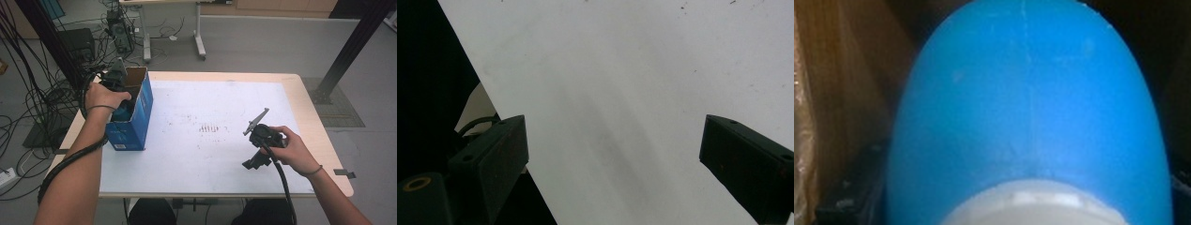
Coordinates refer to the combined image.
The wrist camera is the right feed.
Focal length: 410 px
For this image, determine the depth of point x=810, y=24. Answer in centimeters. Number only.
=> 8.2
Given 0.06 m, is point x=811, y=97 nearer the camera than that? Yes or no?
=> No.
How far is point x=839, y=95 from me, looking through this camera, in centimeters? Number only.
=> 8.0
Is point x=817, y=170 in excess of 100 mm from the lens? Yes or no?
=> No.
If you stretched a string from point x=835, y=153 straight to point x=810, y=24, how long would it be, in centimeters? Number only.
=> 2.7
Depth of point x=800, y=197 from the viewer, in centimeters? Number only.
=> 6.6
